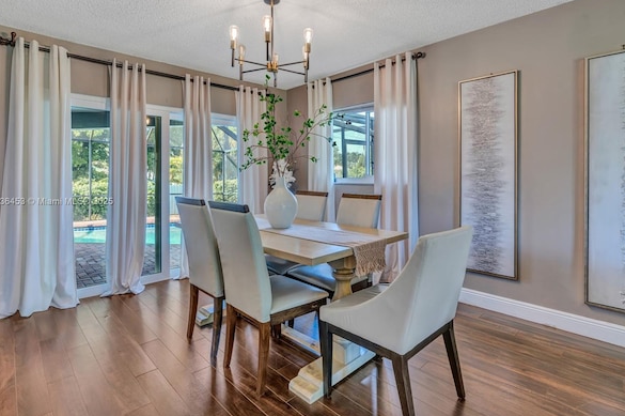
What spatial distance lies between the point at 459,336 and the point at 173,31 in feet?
11.6

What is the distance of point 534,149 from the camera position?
107 inches

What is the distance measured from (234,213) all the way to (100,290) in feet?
8.53

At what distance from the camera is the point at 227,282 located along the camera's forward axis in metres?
2.09

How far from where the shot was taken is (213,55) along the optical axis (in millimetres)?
3589

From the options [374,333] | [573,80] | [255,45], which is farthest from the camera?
[255,45]

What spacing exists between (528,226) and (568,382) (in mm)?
1256

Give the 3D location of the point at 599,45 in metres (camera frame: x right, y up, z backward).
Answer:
(2.10, 1.19, -2.37)

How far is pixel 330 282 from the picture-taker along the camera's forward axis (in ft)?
7.63

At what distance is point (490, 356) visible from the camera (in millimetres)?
2217

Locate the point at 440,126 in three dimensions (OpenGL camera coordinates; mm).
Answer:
(1293, 818, -3308)

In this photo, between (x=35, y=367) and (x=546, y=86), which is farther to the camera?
(x=546, y=86)

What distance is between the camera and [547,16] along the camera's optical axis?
2595 mm

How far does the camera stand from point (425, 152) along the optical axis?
3.45m

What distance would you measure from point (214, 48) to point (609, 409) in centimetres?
407

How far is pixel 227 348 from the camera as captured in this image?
2.08 meters

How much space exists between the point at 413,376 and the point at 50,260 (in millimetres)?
3298

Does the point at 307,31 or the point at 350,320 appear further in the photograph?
the point at 307,31

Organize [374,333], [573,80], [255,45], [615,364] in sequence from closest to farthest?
[374,333], [615,364], [573,80], [255,45]

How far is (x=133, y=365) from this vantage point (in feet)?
7.10

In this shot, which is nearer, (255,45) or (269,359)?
(269,359)

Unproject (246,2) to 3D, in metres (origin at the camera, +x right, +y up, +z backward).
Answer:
(-0.50, 1.55, -2.49)

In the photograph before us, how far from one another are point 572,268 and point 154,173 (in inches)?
165
